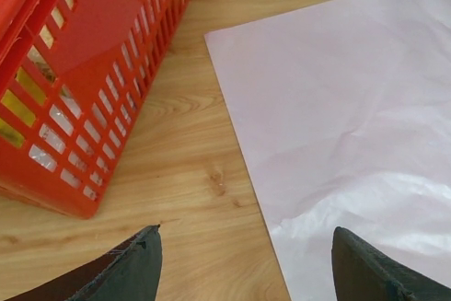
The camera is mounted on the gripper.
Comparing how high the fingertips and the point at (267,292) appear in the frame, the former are higher.
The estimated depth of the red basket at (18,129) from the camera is 22.9 cm.
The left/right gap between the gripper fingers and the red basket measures 13.2 cm to the left.
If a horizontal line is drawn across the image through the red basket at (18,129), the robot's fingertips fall below it.
